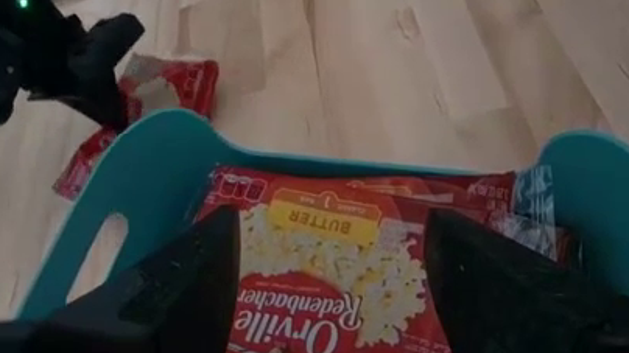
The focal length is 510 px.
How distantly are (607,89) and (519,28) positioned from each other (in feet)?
0.271

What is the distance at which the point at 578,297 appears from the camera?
69 millimetres

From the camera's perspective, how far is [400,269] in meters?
0.226

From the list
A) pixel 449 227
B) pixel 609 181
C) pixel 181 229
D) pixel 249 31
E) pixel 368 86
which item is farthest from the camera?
pixel 249 31

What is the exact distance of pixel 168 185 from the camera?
1.051 feet

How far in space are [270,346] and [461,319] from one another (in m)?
0.145

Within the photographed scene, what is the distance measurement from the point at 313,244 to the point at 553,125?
198mm

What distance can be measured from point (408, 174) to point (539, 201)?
6.4cm

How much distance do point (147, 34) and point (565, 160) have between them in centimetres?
44.3

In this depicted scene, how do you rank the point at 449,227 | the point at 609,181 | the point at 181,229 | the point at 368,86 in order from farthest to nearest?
the point at 368,86, the point at 181,229, the point at 609,181, the point at 449,227

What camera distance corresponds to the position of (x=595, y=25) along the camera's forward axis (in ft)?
1.215

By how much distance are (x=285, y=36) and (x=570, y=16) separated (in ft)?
0.772

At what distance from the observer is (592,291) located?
0.234ft

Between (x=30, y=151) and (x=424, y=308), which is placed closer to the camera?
(x=424, y=308)

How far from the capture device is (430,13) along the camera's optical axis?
1.388 feet

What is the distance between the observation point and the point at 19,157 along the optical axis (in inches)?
19.13

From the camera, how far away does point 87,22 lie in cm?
57.5

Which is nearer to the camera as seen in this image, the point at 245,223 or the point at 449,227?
the point at 449,227

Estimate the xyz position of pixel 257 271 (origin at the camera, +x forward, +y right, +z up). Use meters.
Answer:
(0.247, -0.028, -0.046)

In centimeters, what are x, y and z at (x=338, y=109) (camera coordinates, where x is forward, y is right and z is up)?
(40.0, 1.9, 5.4)

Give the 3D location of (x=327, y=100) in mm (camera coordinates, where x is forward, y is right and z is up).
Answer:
(408, 10, 62)

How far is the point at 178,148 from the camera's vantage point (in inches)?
11.95

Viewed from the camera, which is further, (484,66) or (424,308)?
(484,66)
